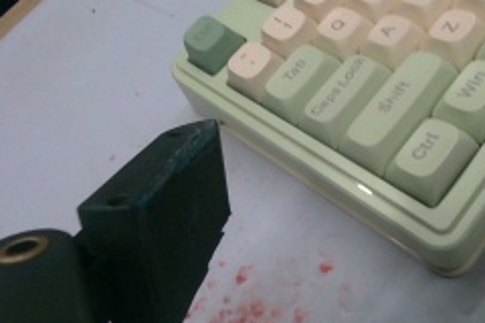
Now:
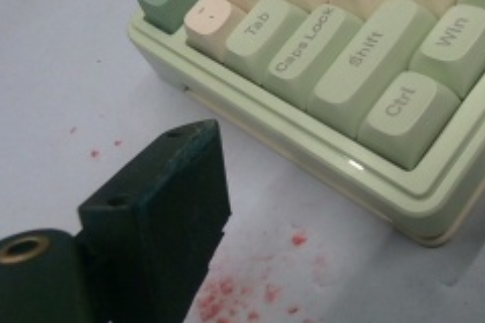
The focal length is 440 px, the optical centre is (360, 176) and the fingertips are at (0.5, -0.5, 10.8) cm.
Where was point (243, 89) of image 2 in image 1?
[279, 128]
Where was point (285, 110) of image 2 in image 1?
[319, 148]
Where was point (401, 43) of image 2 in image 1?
[426, 92]
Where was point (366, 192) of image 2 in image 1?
[391, 226]
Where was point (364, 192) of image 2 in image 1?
[389, 226]
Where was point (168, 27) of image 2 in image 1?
[210, 68]
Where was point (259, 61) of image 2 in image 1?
[296, 104]
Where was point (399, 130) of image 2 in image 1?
[424, 172]
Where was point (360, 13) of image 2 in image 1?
[389, 64]
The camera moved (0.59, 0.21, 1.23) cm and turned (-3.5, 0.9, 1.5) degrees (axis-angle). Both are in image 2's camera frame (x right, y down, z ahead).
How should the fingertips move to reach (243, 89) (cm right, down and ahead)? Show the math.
In image 1: (279, 128)
Lens distortion: small
With the camera's turn undone = (279, 128) rotated by (3.5, -0.9, -1.5) degrees = (270, 103)
Parallax in x = 270 − 243 = 27 px
Pixels from centre = 270 − 360 = -90 px
Depth = (focal length × move right − pixels from centre × move ahead) / parallax = (440 × 0.59 − (-90) × 1.23) / 27 = (259.6 − (-110.7)) / 27 = 370.3 / 27 = 13.7 cm
Right of the camera = (x − centre x) × depth / focal length = (243 − 360) × 13.7 / 440 = -3.6 cm
Down from the camera = (y − centre y) × depth / focal length = (89 − 176) × 13.7 / 440 = -2.7 cm
Offset = (right, down, depth) − fingertips = (-3.6, -2.7, 13.7) − (0.5, -0.5, 10.8) = (-4.1, -2.2, 2.9) cm
Would closing now pinch that exact spot? no
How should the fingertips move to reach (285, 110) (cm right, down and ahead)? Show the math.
In image 1: (319, 148)
Lens distortion: small
With the camera's turn undone = (319, 148) rotated by (3.5, -0.9, -1.5) degrees = (311, 122)
Parallax in x = 311 − 285 = 26 px
Pixels from centre = 311 − 360 = -49 px
Depth = (focal length × move right − pixels from centre × move ahead) / parallax = (440 × 0.59 − (-49) × 1.23) / 26 = (259.6 − (-60.27)) / 26 = 319.87 / 26 = 12.3 cm
Right of the camera = (x − centre x) × depth / focal length = (285 − 360) × 12.3 / 440 = -2.1 cm
Down from the camera = (y − centre y) × depth / focal length = (110 − 176) × 12.3 / 440 = -1.8 cm
Offset = (right, down, depth) − fingertips = (-2.1, -1.8, 12.3) − (0.5, -0.5, 10.8) = (-2.6, -1.3, 1.5) cm
Would closing now pinch that exact spot? no
